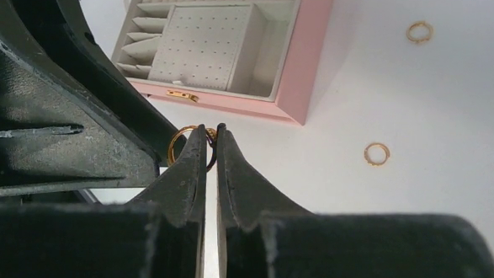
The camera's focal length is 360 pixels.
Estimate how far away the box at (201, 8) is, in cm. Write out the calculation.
Real size ~ 24.3 cm
Edge pixels: (130, 8), (331, 8)
Apparent size = 331 - 130 = 201 px
Depth = focal length * real size / apparent size = 360 * 24.3 / 201 = 43.5 cm
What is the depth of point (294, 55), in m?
0.34
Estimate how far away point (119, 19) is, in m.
0.59
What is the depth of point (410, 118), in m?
0.33
